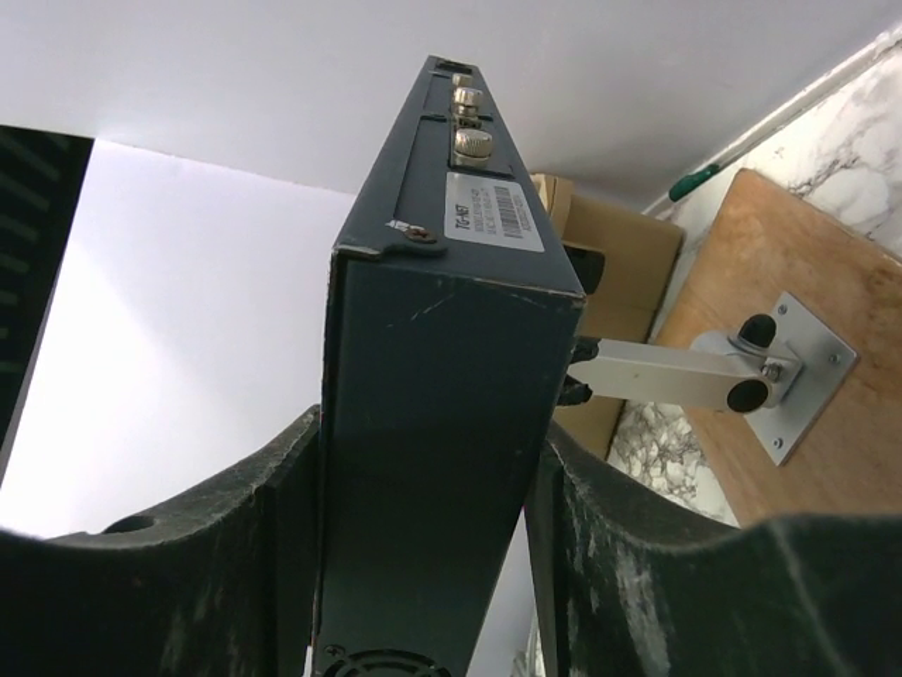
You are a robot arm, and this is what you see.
Question: L/R offset to the metal bracket at (828, 358) from the tips (centimetres)?
Answer: right 26.5

Question: if the hand moves 11 cm straight ahead, does it still fall short of the metal bracket at (828, 358)
Write 1 for yes and 0 for no.
Answer: 1

